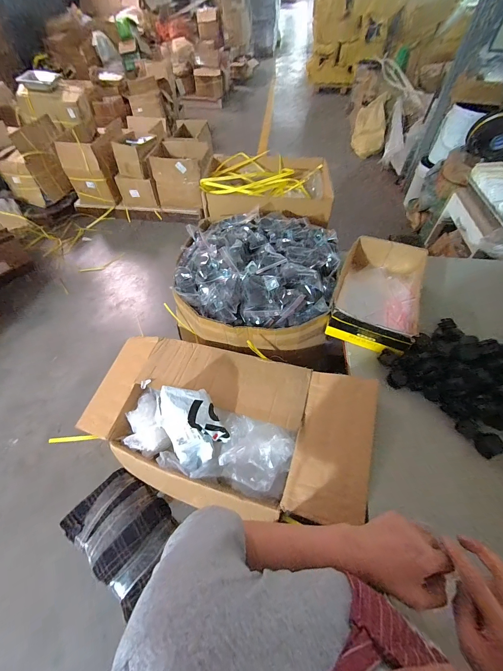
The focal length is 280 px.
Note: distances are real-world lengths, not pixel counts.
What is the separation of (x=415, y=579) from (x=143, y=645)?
33.9cm

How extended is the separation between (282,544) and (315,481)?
24.2 cm

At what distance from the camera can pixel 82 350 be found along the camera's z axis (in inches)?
68.20

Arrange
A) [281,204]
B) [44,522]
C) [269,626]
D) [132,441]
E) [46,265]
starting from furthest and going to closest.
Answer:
[46,265]
[44,522]
[281,204]
[132,441]
[269,626]

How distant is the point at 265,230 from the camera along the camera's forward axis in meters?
0.93

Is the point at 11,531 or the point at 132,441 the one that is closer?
the point at 132,441

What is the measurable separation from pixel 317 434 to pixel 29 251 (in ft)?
8.51

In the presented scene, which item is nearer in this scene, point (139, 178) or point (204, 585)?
point (204, 585)

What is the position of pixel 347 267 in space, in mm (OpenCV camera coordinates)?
(302, -214, 865)

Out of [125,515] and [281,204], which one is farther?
[281,204]

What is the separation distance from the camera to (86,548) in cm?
71.8

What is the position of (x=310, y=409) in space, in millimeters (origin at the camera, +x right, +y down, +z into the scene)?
(146, 182, 676)

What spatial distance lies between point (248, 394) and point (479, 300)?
0.93 metres

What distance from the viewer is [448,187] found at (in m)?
1.99

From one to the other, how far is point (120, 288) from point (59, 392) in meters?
0.82

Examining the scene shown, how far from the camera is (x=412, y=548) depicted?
1.114 ft

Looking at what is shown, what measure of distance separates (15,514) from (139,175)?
241.3 cm

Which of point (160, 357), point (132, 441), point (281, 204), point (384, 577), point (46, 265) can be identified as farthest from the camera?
point (46, 265)

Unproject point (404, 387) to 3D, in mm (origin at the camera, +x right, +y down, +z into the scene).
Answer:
(384, 130, 689)

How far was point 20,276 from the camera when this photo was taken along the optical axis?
2.12m

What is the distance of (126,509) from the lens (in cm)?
75.7

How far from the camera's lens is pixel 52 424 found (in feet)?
5.05

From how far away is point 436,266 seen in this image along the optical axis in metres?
1.06
